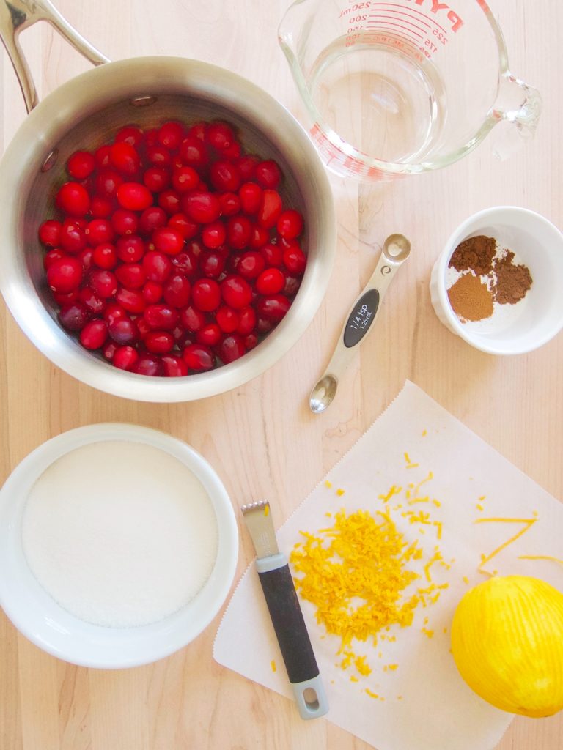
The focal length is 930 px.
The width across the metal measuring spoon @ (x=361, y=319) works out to 18 mm.
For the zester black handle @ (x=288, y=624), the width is 21 mm.
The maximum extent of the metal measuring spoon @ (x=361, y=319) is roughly 140 mm.
